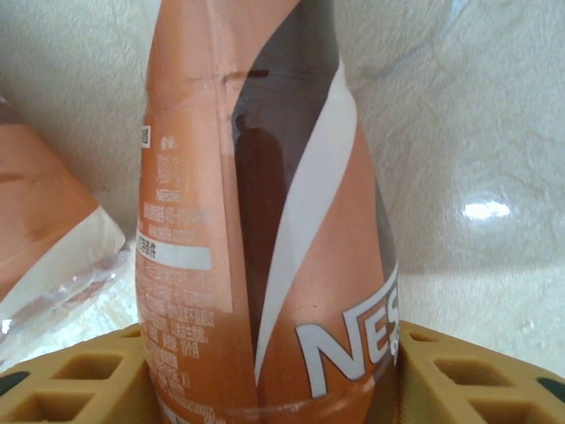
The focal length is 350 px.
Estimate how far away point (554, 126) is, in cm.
8.1
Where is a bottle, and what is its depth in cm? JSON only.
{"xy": [267, 265], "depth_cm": 5.7}
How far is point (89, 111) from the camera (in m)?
0.109
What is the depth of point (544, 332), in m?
0.105
